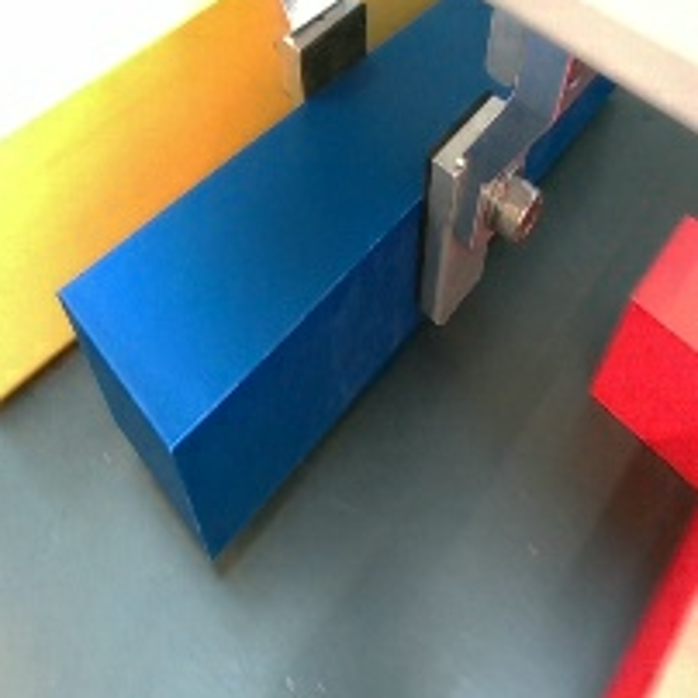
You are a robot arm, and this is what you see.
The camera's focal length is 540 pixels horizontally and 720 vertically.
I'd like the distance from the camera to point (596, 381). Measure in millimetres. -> 140 millimetres
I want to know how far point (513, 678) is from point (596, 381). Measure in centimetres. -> 6.1 centimetres
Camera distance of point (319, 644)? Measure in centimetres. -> 11.6 centimetres
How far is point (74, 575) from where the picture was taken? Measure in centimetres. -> 12.3 centimetres
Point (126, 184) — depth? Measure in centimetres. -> 14.0 centimetres
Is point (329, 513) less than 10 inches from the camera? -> yes
